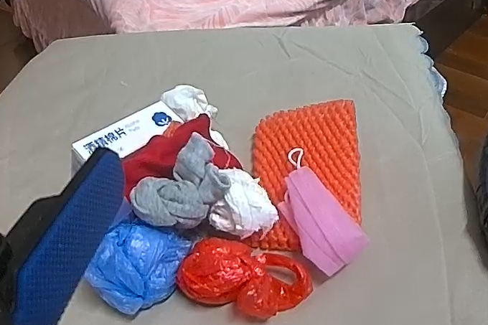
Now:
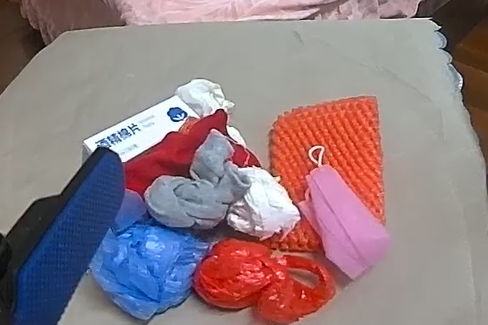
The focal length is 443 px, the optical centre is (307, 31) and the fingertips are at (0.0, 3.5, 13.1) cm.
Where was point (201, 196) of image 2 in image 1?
[183, 196]
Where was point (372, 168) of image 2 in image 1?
[350, 170]
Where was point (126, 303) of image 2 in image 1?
[113, 299]
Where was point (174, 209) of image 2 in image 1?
[157, 209]
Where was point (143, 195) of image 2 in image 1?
[129, 196]
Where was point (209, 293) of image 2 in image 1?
[191, 289]
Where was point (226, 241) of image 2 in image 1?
[208, 240]
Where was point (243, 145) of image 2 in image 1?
[225, 147]
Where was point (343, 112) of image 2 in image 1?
[322, 116]
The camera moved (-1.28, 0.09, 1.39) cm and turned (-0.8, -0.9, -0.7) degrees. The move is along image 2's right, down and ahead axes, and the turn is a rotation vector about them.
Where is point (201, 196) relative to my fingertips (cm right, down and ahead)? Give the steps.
Match in image 1: (183, 196)
Lens distortion: too large to triangulate
Estimated depth ≈ 27.2 cm
Right of the camera ≈ -7.0 cm
Down from the camera ≈ 10.9 cm
From the fingertips = (right, down, depth) − fingertips = (-7.0, 10.9, 27.2) − (0.0, 3.5, 13.1) = (-7.0, 7.4, 14.1) cm
Between the fingers? no
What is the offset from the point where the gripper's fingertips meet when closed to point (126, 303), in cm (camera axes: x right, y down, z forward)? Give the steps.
Match in image 1: (113, 299)
Lens distortion: too large to triangulate
Estimated depth ≈ 22.3 cm
Right of the camera ≈ -11.5 cm
Down from the camera ≈ 17.2 cm
From the fingertips = (right, down, depth) − fingertips = (-11.5, 17.2, 22.3) − (0.0, 3.5, 13.1) = (-11.5, 13.7, 9.2) cm
Between the fingers? no
